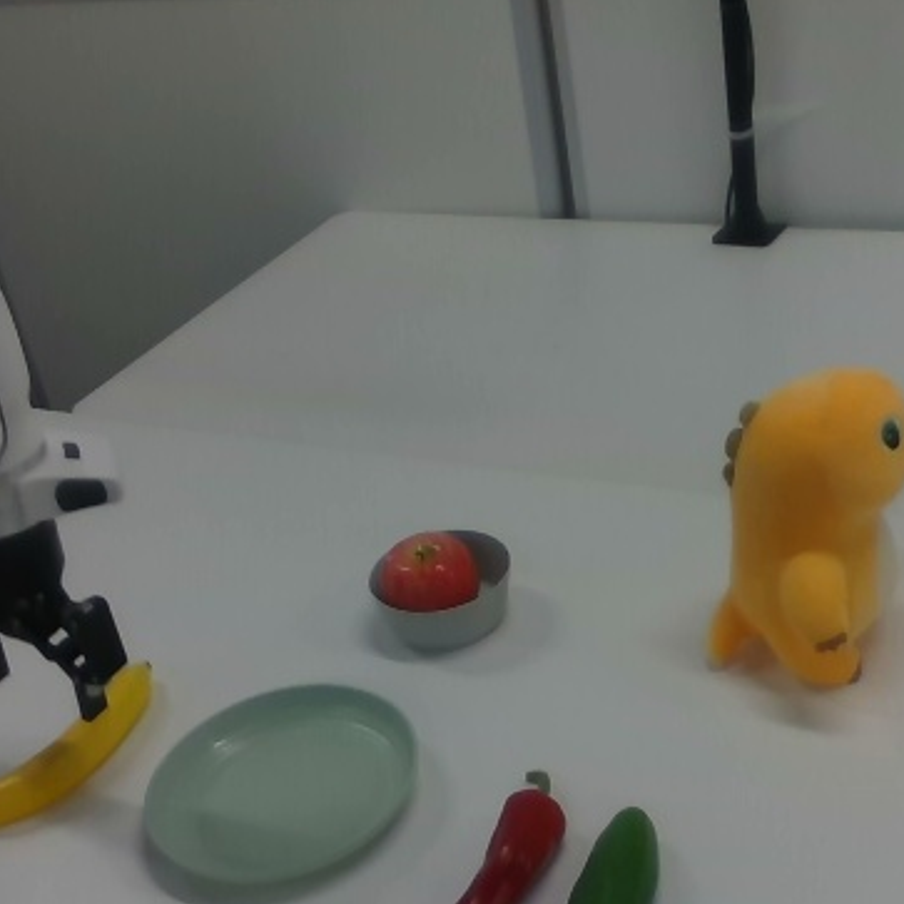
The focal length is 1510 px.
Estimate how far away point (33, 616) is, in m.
1.055
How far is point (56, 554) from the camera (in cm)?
104.4
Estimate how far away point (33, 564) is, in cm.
102.5
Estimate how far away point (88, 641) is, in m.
1.043
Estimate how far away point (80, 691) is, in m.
1.082
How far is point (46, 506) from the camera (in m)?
1.002
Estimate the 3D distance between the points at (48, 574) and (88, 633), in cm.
4.9
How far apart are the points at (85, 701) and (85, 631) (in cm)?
7.4
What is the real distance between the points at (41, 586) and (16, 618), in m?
0.035
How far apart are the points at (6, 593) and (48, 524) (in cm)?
5.5
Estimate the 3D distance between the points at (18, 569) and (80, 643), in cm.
6.8
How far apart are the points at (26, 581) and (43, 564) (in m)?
0.017
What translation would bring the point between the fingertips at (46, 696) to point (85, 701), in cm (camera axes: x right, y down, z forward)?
4.0, 0.0, -3.5
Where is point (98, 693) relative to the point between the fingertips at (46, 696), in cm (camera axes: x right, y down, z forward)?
4.9, -0.5, -3.5
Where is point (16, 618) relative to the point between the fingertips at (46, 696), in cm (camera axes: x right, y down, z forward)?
0.3, -6.1, -7.3
